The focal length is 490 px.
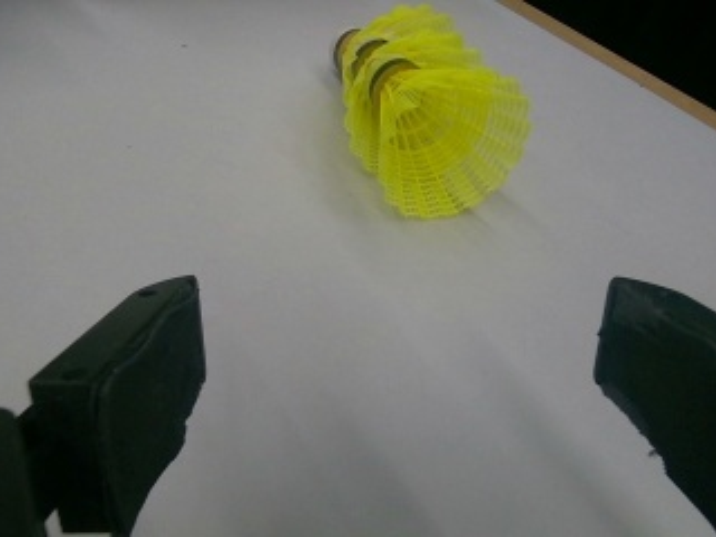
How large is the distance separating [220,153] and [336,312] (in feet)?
0.31

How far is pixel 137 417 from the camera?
6.9 centimetres

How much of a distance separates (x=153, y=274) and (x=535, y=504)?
0.14 m

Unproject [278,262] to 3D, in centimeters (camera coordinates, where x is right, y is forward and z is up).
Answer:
(-2.9, 17.5, 0.2)

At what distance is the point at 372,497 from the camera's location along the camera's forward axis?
128mm

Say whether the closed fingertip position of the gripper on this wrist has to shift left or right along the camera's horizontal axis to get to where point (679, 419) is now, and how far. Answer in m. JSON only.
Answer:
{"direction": "right", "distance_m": 0.042}

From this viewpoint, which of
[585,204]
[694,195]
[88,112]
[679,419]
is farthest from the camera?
[694,195]

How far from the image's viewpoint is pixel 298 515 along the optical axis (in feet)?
0.40

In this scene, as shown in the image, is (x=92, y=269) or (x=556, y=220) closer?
(x=92, y=269)

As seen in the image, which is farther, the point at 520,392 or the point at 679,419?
the point at 520,392

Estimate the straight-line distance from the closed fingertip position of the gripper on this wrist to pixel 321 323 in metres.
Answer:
0.05

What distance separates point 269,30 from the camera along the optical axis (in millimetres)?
300

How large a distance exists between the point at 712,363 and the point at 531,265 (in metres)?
0.13

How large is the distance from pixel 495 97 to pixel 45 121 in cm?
18.4

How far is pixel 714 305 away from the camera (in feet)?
0.68

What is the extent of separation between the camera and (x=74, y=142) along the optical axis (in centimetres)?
19.7

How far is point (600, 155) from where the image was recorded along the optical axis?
275 millimetres

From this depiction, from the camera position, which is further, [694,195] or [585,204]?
[694,195]

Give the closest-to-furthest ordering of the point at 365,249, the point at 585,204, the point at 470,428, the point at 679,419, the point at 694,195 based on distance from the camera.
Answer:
the point at 679,419 → the point at 470,428 → the point at 365,249 → the point at 585,204 → the point at 694,195

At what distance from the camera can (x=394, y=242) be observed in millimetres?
194

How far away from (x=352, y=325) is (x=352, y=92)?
10.5cm

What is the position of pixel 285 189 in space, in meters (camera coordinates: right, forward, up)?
(-0.030, 0.203, 0.033)

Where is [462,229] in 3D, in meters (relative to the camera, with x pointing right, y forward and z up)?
(0.044, 0.207, 0.017)

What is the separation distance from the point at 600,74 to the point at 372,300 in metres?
0.30

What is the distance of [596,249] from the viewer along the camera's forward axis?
21.7 centimetres

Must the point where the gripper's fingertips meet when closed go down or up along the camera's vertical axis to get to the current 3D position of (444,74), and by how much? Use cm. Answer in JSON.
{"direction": "up", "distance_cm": 8.1}

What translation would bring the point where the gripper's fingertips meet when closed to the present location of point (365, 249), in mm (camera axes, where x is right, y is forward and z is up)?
(-6, 76, 14)
